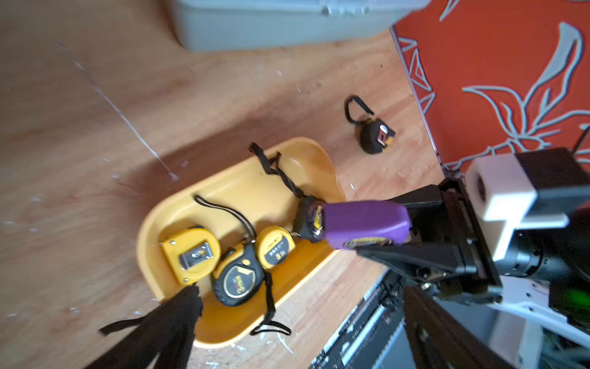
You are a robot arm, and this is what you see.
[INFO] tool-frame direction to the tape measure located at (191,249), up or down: Down.
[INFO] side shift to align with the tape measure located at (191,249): Left by 12.2 cm.
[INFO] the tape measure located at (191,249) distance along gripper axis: 11.8 cm.
